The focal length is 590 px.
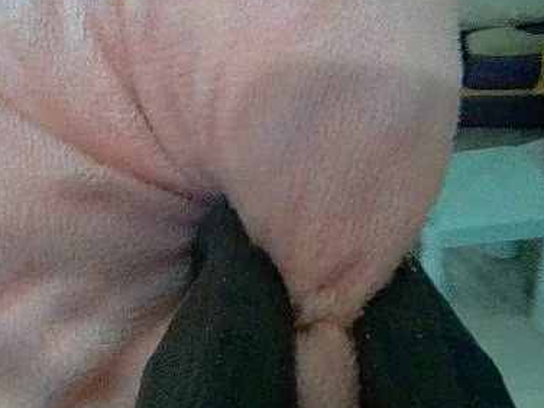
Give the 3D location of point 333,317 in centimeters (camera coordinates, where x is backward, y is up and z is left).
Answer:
(-7.2, -1.4, -0.7)

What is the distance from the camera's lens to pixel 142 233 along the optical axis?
0.096m

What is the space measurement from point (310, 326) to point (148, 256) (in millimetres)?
36

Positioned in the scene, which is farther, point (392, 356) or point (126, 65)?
point (126, 65)

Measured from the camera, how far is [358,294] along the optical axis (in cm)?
7.1

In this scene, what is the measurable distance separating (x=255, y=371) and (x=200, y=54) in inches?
1.73

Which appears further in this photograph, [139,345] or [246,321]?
[139,345]

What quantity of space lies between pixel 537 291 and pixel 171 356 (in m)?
1.210

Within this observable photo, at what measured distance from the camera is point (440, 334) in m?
0.067

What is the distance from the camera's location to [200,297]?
0.071 meters

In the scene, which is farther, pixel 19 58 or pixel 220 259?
pixel 19 58

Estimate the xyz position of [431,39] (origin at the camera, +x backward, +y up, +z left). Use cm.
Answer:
(-7.6, 2.1, -2.1)

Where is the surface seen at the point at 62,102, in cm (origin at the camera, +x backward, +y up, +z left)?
(-9.4, 1.7, 3.4)

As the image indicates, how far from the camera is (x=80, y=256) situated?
0.093 metres

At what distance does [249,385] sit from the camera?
6.3 cm

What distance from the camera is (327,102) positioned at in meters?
0.071

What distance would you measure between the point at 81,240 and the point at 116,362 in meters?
0.020

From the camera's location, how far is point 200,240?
0.307 feet

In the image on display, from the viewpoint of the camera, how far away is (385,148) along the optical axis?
70 millimetres
